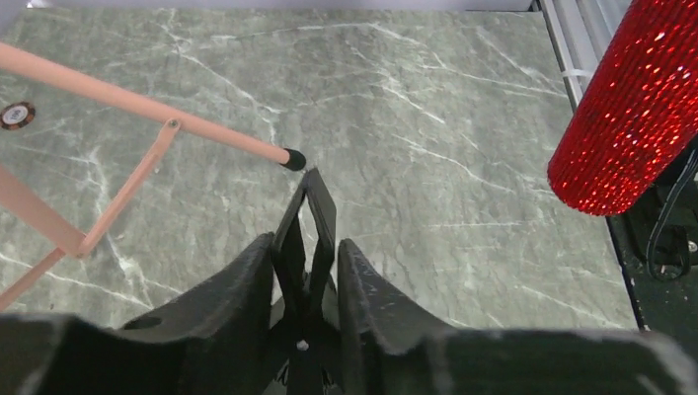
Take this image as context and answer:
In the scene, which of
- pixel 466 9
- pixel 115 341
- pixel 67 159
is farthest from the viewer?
pixel 466 9

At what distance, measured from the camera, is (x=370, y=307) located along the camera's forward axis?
86 mm

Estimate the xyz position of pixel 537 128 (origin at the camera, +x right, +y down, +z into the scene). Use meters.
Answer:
(0.196, -0.072, 0.455)

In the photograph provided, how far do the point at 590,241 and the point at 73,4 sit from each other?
2.404ft

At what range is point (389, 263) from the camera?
0.376m

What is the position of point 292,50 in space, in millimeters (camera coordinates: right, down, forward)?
(-69, -179, 516)

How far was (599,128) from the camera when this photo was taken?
6.41 inches

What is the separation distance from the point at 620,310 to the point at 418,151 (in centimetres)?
22.1

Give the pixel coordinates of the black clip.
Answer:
(313, 198)

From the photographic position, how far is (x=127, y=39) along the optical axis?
1.722ft

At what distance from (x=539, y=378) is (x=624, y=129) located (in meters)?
0.153

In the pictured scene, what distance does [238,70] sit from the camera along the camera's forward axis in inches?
19.56

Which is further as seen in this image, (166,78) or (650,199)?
(166,78)

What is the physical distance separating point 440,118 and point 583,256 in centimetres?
19.0

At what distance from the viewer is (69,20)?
21.48 inches

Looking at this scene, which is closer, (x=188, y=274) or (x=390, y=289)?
(x=390, y=289)

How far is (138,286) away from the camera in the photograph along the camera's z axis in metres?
0.360

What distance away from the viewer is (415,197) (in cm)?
41.0
